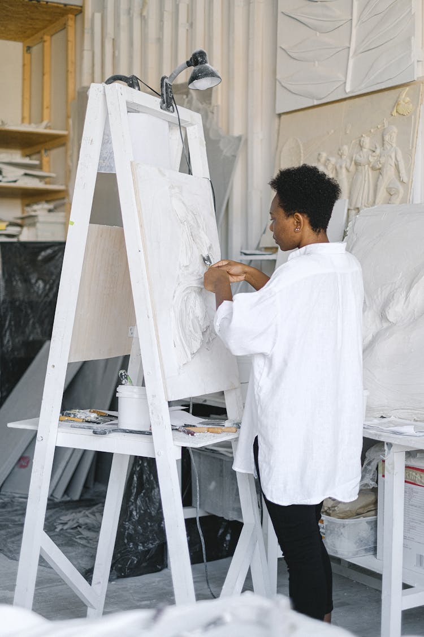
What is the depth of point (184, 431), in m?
2.104
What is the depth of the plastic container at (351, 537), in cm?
252.9
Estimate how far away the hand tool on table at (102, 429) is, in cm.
211.3
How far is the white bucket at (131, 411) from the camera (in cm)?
212.7
